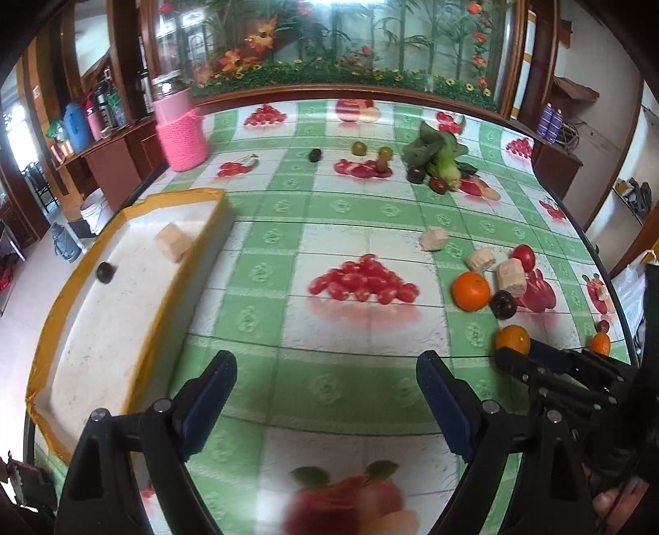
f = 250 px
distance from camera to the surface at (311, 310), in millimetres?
201 mm

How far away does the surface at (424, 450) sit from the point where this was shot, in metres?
0.135 m

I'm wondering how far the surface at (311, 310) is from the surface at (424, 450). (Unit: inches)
5.4 in

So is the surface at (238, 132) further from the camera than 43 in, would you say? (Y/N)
N

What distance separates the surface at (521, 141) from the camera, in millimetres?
369 mm

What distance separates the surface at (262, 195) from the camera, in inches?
11.7 in

